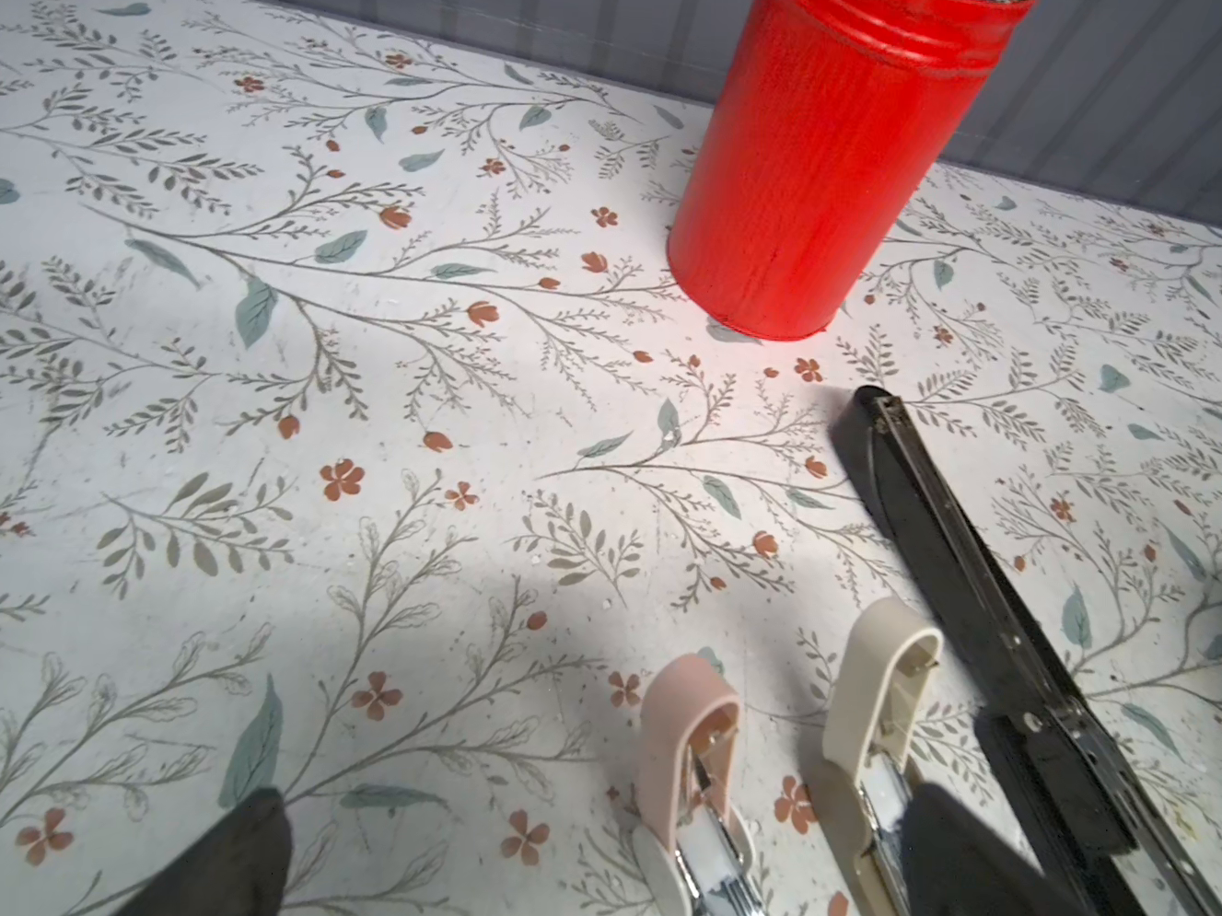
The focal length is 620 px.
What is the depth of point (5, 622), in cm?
18.9
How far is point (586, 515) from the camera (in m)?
0.254
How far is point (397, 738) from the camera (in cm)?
19.6
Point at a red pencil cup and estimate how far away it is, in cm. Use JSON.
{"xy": [866, 58], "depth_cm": 23.0}
